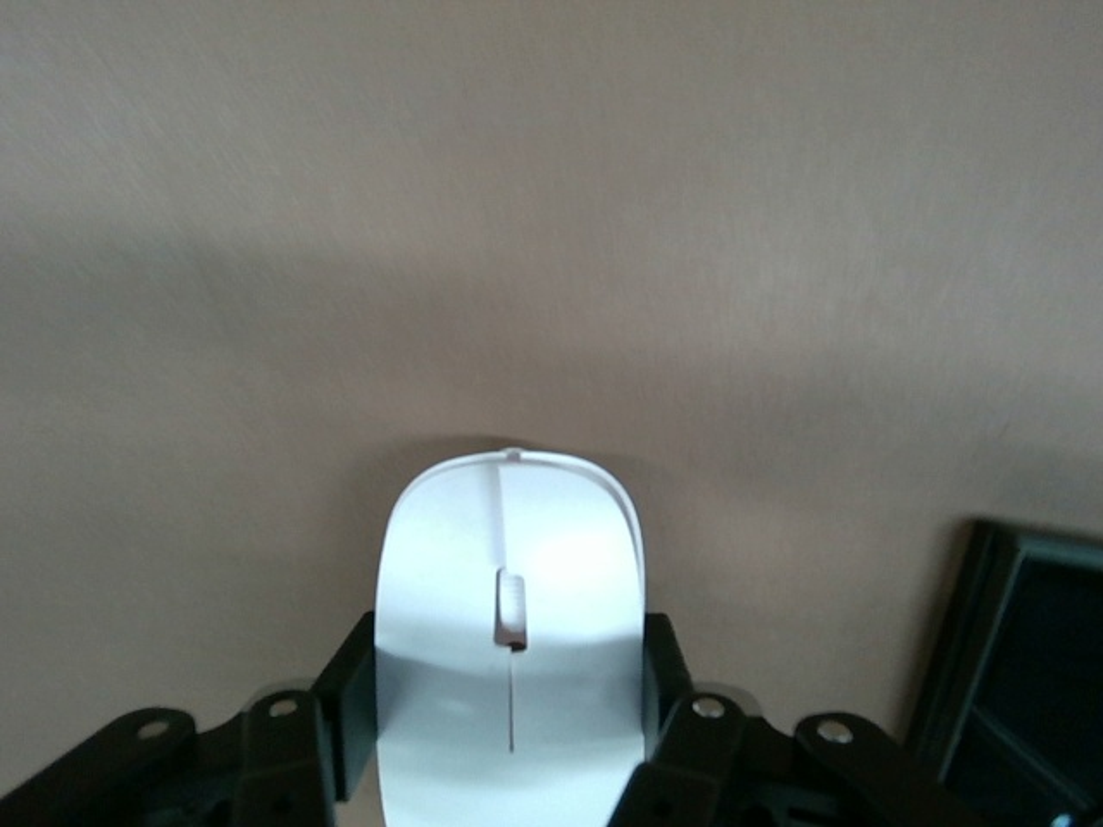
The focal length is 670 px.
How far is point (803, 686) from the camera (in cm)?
17.1
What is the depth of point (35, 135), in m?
0.140
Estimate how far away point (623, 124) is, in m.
0.144
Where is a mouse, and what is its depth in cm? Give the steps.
Pixel: (510, 584)
Edges: (376, 637), (641, 637)
Span in pixels = 641 - 376 = 265 px
Physical span ≈ 5.3 cm
Distance = focal length * physical span / span in pixels = 670 * 5.3 / 265 = 13.4 cm
